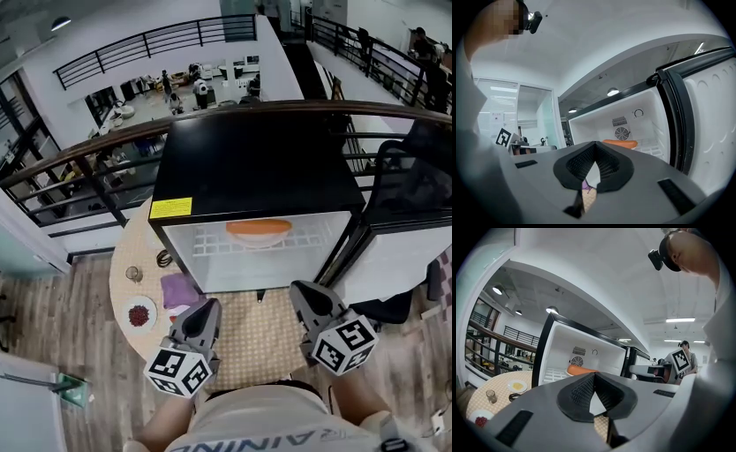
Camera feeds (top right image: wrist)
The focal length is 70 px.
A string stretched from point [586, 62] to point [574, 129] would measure 135.4 cm.
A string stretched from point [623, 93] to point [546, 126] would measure 219.9 cm.
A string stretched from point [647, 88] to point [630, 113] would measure 20.8 cm.
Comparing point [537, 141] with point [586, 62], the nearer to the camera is point [586, 62].
